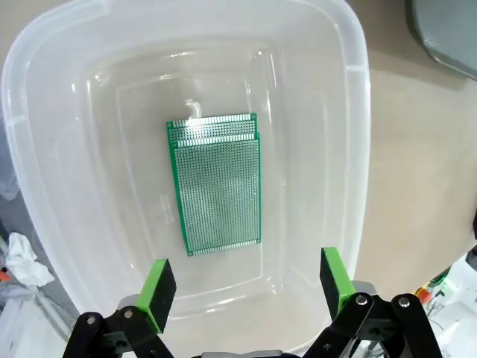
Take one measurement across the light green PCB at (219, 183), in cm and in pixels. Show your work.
Actual size ≈ 8.2 cm
Edges: (176, 189), (259, 178)
Size in the image = √((259 - 176)² + (189 - 178)²) = 84 px
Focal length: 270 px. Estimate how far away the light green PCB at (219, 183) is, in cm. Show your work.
Distance = focal length · actual size / size in the image = 270 · 8.2 / 84 = 26.4 cm
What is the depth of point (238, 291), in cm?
31.5
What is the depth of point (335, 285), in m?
0.110
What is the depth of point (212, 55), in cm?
21.4
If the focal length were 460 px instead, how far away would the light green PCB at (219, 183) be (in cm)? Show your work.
Distance = focal length · actual size / size in the image = 460 · 8.2 / 84 = 44.9 cm
